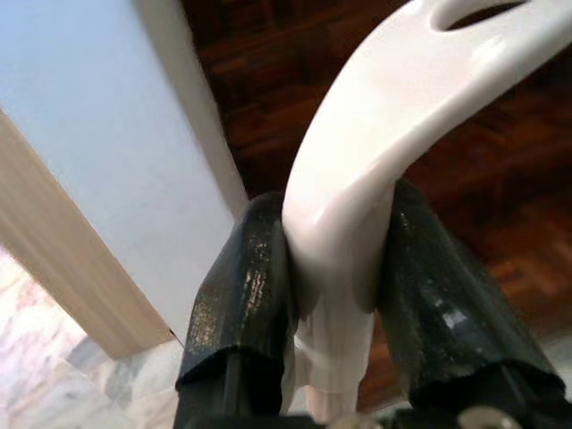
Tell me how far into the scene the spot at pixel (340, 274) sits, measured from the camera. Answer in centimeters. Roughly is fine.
7 centimetres
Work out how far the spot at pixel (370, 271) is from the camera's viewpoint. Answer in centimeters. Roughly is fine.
7 centimetres
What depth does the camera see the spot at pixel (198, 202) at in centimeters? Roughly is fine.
36 centimetres
